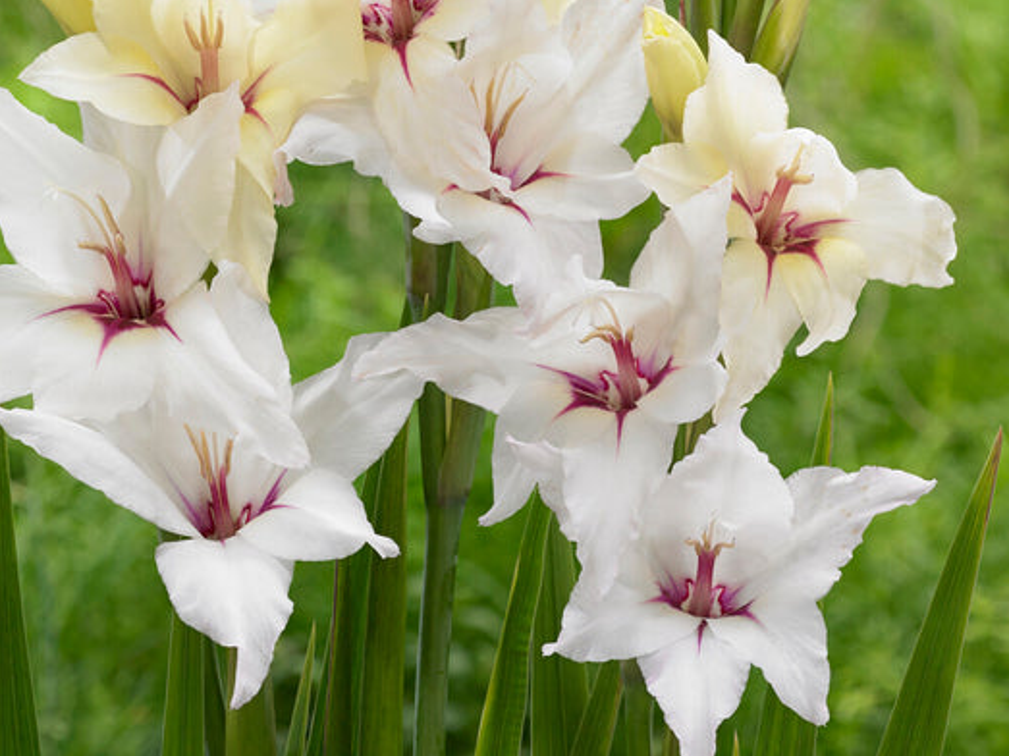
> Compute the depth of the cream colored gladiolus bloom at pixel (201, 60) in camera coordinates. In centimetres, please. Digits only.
61.3
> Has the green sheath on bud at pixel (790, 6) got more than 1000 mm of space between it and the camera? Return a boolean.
False
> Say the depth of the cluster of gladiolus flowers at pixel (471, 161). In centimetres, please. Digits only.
60.5
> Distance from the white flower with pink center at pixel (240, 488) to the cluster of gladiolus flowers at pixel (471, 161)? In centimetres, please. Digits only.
11.3
